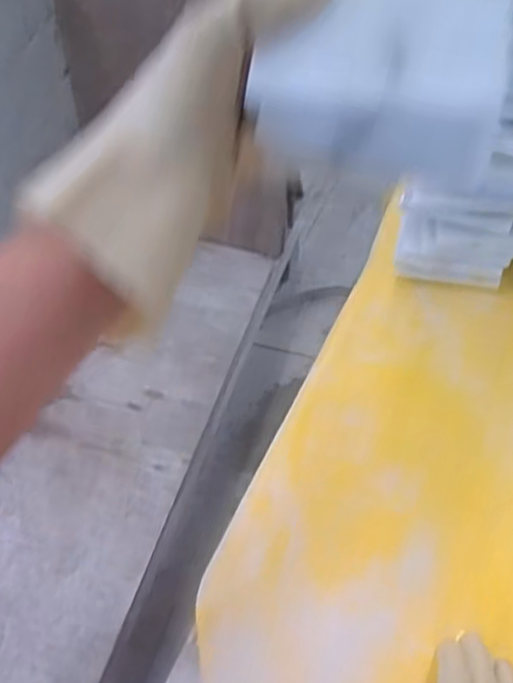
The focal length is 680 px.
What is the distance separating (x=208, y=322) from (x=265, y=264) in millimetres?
204

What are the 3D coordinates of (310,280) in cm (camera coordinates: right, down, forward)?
(13.0, -14.1, 169.4)

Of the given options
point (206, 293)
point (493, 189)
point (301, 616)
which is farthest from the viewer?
point (206, 293)

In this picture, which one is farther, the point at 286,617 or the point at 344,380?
the point at 344,380

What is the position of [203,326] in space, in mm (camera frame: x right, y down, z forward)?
(-105, -26, 1366)

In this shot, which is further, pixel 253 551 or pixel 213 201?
pixel 213 201

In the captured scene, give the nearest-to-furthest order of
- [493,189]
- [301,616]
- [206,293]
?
1. [301,616]
2. [493,189]
3. [206,293]

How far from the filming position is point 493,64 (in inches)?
11.21

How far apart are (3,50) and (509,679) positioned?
3.822 ft

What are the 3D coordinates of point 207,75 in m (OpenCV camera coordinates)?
(-0.020, -0.105, 0.290)

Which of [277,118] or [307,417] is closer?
[277,118]

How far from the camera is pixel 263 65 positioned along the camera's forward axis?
0.294 metres

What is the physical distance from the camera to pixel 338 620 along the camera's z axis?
1.702 ft

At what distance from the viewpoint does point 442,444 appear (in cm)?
59.2

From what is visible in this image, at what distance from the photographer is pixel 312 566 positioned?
0.546 meters

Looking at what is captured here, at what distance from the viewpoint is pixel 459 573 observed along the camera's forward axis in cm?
53.5

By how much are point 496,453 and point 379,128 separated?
378 mm

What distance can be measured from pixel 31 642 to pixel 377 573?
2.419 ft

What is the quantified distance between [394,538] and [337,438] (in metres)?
0.102

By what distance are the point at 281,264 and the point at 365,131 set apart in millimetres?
1225

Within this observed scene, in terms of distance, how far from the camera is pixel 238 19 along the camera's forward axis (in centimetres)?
28.5

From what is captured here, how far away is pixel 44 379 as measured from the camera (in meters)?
0.297

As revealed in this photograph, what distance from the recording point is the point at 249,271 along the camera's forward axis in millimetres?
1461
